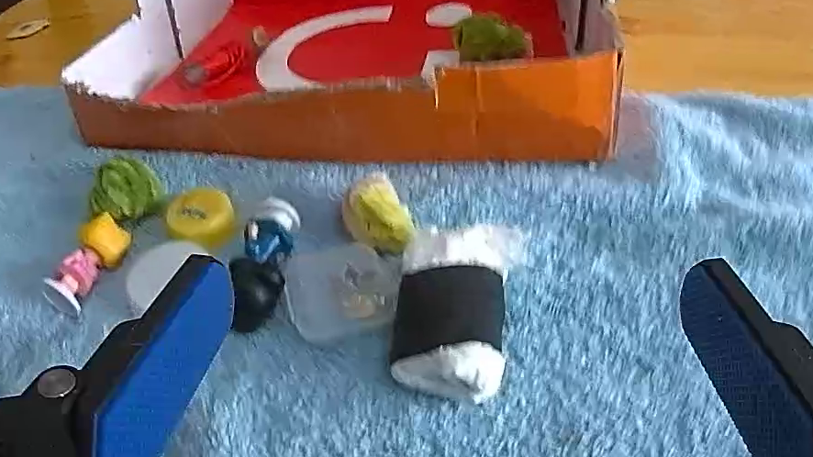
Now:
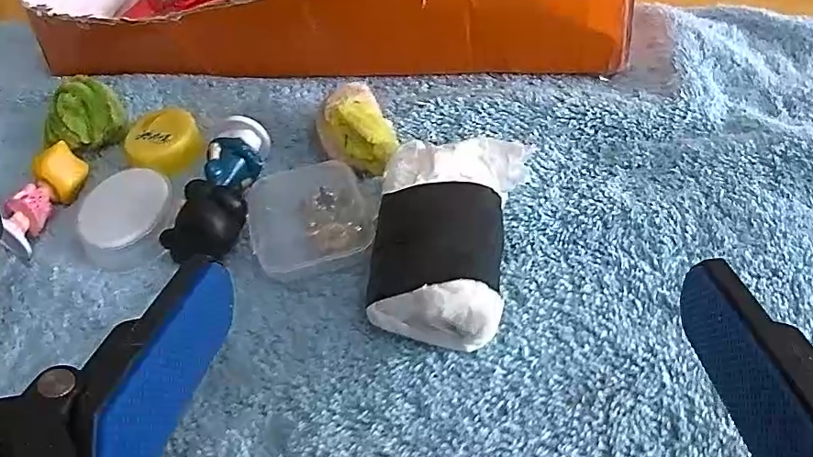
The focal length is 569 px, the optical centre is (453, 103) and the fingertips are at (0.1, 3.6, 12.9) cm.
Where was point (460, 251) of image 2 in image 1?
[468, 318]
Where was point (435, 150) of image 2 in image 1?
[447, 236]
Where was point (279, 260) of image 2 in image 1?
[313, 326]
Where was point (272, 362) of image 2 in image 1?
[310, 412]
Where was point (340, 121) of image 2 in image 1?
[363, 208]
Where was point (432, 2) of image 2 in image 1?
[443, 105]
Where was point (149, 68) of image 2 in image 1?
[182, 146]
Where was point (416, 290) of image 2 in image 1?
[432, 351]
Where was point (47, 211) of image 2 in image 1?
[93, 275]
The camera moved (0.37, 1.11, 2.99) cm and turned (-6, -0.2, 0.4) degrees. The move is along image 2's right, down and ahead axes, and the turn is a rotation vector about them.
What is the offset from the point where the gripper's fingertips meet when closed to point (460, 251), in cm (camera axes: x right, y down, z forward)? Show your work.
In image 1: (468, 318)
Lens distortion: small
Without the rotation = (468, 318) rotated by (6, 0.2, -0.4) degrees = (471, 252)
Shift in x = 471 - 460 = 11 px
Pixels from centre = 471 - 453 = 18 px
Depth = (focal length * move right - pixels from centre * move ahead) / shift = (569 * 0.37 - 18 * 2.99) / 11 = (210.53 - 53.82) / 11 = 156.71 / 11 = 14.2 cm
Right of the camera = (x - centre x) * depth / focal length = (460 - 453) * 14.2 / 569 = 0.2 cm
Down from the camera = (y - centre y) * depth / focal length = (251 - 103) * 14.2 / 569 = 3.7 cm
From the fingertips = (right, down, depth) - fingertips = (0.2, 3.7, 14.2) - (0.1, 3.6, 12.9) = (0.1, 0.1, 1.3) cm
If I closed now, would that point be between the fingertips? maybe
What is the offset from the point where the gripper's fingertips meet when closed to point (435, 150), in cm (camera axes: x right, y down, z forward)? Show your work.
In image 1: (447, 236)
Lens distortion: too large to triangulate
Estimated depth: about 15.9 cm
Right of the camera = (x - centre x) * depth / focal length = (435 - 453) * 15.9 / 569 = -0.5 cm
Down from the camera = (y - centre y) * depth / focal length = (150 - 103) * 15.9 / 569 = 1.3 cm
From the fingertips = (right, down, depth) - fingertips = (-0.5, 1.3, 15.9) - (0.1, 3.6, 12.9) = (-0.6, -2.3, 3.0) cm
If I closed now, would that point be between the fingertips? no
